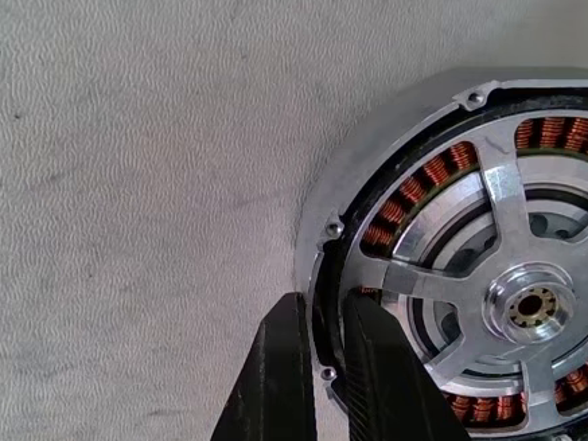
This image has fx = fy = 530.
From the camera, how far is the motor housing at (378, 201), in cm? 9.7 cm
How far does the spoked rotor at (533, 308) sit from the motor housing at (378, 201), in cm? 3.9 cm
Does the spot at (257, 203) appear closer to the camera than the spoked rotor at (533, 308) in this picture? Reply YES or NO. NO
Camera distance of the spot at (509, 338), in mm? 103 mm
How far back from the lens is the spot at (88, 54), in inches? 4.3 in
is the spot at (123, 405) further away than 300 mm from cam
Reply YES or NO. NO
